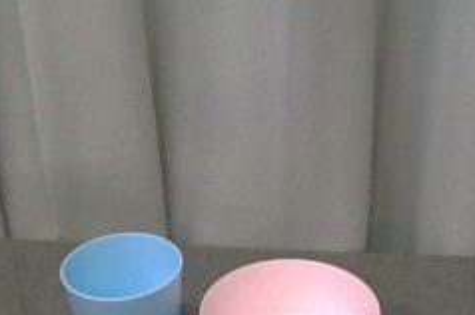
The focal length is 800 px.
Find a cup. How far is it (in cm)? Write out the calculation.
Location: (120, 280)
Edge pixels: (72, 311), (178, 311)
Size in the image = 178 - 72 = 106 px
Physical size ≈ 6.6 cm
Depth = focal length × physical size / size in the image = 800 × 6.6 / 106 = 49.8 cm
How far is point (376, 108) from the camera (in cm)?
64.3
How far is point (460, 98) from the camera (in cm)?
61.5
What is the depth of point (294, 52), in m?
0.59
